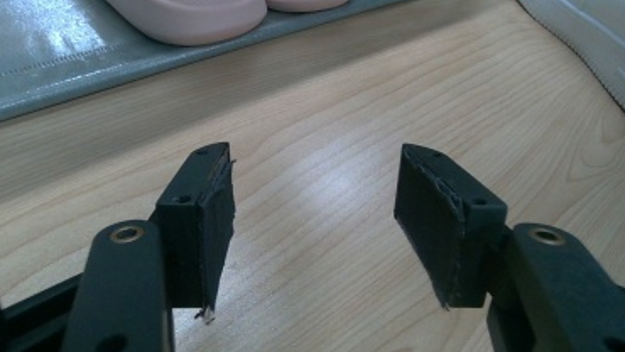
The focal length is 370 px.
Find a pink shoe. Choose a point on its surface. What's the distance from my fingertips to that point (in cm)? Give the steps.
Where the fingertips would meet: at (324, 184), depth ≈ 11.2 cm
Pink shoe: at (188, 9), depth ≈ 20.5 cm
Ahead = object depth - fingertip depth = 20.5 - 11.2 = 9.3 cm
Right of the fingertips ≈ -6.8 cm
Down from the fingertips ≈ -9.7 cm
Straight-line distance = √(ahead² + right² + down²) = √(9.3² + (-6.8)² + (-9.7)²) = 15.1 cm
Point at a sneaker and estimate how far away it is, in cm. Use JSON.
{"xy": [592, 7], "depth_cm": 33.2}
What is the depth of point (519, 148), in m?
0.26
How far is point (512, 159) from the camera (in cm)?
24.9
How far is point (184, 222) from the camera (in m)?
0.08
